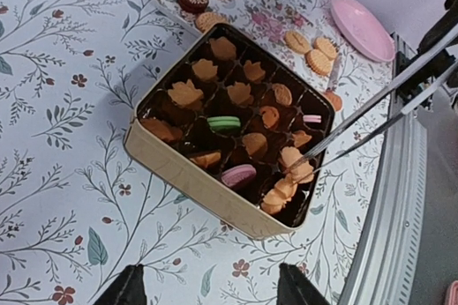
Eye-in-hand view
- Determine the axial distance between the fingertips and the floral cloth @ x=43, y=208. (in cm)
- 10.8 centimetres
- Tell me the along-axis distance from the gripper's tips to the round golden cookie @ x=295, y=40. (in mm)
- 413 millimetres
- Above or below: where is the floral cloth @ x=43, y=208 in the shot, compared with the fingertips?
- above
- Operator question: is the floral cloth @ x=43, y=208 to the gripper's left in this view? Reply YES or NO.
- YES
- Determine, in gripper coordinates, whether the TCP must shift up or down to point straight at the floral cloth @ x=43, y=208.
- down
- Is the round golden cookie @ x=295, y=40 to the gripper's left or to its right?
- right
